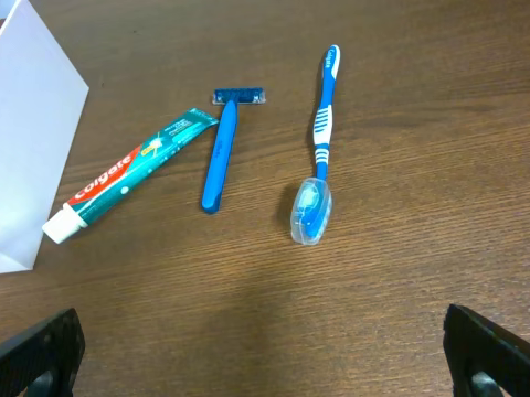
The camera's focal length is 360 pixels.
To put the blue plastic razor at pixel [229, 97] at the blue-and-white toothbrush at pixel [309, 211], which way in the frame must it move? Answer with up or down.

down

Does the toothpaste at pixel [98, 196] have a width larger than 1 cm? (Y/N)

Y

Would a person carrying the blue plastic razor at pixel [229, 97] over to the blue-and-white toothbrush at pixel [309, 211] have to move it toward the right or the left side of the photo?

right

